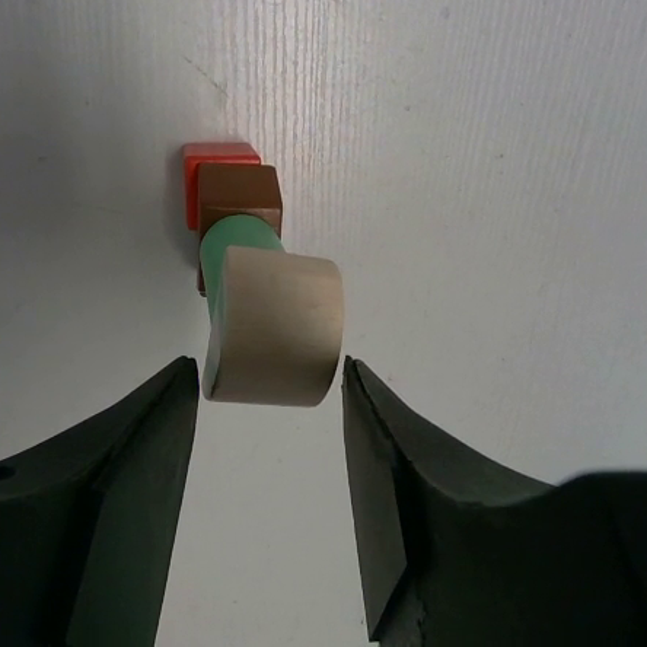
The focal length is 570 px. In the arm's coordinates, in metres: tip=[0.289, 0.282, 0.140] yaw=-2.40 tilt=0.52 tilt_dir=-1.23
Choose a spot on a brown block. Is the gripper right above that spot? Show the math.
Brown block: at (232, 188)
Spot straight below the gripper: (269, 369)
Gap right in the image ≈ 0.001 m
Gap up in the image ≈ 0.030 m
Image right, in the arm's axes = (cos(yaw), sin(yaw)) = (cos(-2.40), sin(-2.40)) = (-0.737, -0.675)
Image up, in the arm's axes = (-sin(yaw), cos(yaw)) = (0.675, -0.737)
Move = gap right × image right + gap up × image up = 0.001 × (-0.737, -0.675) + 0.030 × (0.675, -0.737) = (0.020, -0.023) m
Goal = tip + move = (0.289, 0.282) + (0.020, -0.023) = (0.309, 0.259) m
Length of the move = √(0.020² + (-0.023)²) = 0.030 m
Lined up (within 0.02 m)? 0.030 ≥ 0.02, so no
